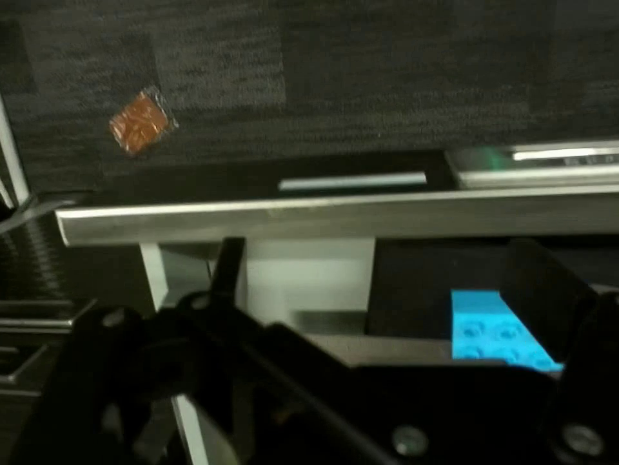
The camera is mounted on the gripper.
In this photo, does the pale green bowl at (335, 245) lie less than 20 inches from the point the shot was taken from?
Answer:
The camera can't see the pale green bowl from here.
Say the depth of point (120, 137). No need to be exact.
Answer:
46 inches.
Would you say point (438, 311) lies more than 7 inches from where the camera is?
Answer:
yes
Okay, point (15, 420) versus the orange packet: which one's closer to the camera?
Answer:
Point (15, 420), I think.
